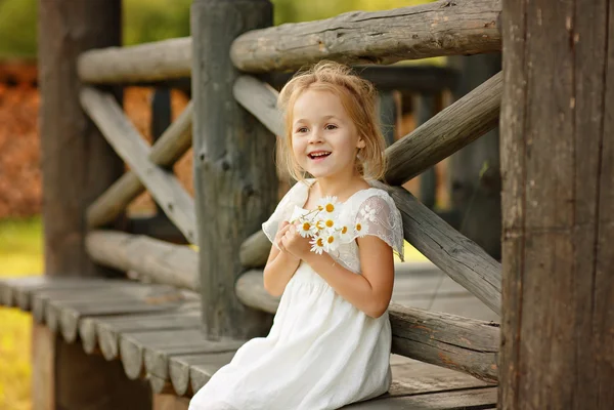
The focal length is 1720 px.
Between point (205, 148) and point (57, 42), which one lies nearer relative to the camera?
point (205, 148)

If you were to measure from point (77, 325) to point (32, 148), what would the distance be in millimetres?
14261

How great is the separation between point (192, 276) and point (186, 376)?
1.39m

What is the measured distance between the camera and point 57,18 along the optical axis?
7.99m

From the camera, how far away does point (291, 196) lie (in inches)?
182

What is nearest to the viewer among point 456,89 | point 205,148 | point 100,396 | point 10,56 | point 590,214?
point 590,214

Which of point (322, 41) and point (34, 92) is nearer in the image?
point (322, 41)

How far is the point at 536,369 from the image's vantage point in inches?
133

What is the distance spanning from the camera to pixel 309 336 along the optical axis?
13.9ft

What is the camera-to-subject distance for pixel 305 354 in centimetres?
425

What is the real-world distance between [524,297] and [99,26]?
506 cm

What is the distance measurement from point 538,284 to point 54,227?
5.15m

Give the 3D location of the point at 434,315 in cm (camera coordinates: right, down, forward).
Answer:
(33, 29, 445)

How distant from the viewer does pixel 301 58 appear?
5.17 m

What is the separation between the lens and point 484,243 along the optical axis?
8.50 m

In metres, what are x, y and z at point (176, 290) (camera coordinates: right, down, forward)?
(-0.57, 0.38, 7.53)

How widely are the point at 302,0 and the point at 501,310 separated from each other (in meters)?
17.9

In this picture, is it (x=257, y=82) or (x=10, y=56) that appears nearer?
(x=257, y=82)

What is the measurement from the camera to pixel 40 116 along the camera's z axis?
27.0ft

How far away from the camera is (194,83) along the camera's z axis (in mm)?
5875

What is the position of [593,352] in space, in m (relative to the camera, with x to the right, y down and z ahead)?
(0.55, 0.28, 3.28)

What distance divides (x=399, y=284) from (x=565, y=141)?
14.9 feet

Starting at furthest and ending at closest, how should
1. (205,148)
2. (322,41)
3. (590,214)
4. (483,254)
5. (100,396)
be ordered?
(100,396)
(205,148)
(322,41)
(483,254)
(590,214)
